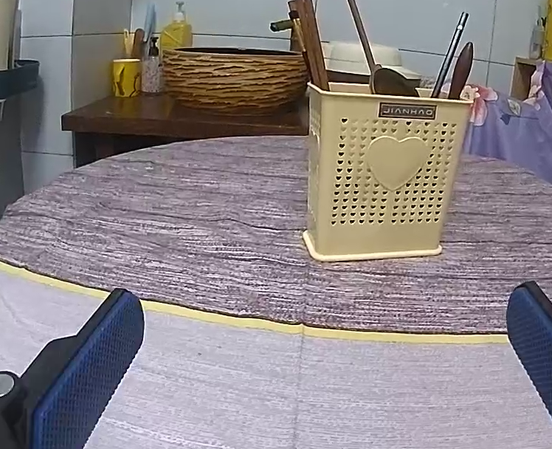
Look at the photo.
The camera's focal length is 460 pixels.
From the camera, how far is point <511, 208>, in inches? 21.1
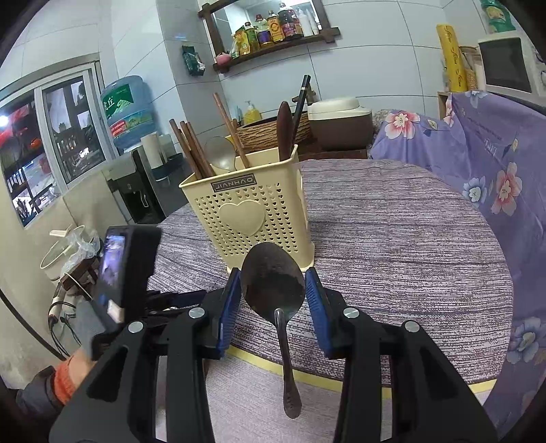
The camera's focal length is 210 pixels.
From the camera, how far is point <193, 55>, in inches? 32.2
